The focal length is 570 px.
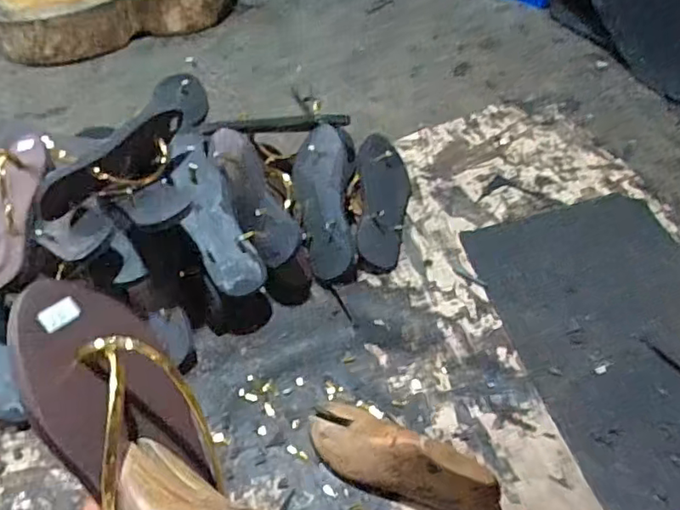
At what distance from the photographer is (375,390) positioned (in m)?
0.74

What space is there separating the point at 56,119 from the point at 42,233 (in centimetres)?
45.3

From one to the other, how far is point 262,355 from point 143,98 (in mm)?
620

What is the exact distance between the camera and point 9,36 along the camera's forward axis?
1.13m

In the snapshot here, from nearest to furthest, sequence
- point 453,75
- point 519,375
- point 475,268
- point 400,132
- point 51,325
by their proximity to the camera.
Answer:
point 51,325
point 519,375
point 475,268
point 400,132
point 453,75

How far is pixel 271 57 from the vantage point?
1217mm

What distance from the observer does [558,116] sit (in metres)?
1.04

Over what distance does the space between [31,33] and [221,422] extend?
2.913 feet

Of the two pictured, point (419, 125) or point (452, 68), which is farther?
point (452, 68)

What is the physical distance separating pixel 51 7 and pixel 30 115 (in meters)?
0.25

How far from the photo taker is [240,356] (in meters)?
0.76

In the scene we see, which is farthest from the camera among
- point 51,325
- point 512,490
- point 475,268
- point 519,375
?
point 475,268

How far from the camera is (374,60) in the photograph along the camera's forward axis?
46.82 inches

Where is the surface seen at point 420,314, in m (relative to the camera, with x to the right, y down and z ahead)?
(0.111, 0.082, 0.787)

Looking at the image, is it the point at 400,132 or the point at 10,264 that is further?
the point at 400,132

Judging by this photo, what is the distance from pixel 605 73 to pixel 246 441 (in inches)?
38.01

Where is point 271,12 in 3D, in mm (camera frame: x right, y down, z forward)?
(-156, -553, 1310)

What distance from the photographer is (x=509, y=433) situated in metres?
0.69

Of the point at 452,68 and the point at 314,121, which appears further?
the point at 452,68

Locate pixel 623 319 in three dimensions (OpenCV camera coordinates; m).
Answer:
(0.381, 0.086, 0.763)

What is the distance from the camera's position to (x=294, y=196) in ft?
2.78

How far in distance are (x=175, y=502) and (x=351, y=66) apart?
103.5 centimetres

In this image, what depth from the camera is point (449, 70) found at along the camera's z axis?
1135 millimetres
